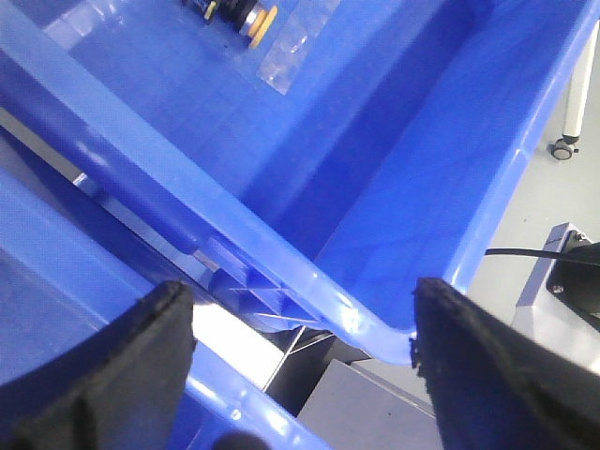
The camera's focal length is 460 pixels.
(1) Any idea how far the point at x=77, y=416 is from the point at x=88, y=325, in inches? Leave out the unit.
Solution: 9.9
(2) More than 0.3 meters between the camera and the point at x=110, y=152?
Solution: no
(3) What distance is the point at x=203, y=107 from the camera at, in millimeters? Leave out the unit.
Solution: 351
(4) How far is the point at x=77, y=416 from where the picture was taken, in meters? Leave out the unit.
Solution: 0.066
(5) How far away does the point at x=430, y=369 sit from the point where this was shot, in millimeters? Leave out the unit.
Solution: 108
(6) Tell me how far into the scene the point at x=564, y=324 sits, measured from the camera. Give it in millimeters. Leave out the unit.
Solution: 467
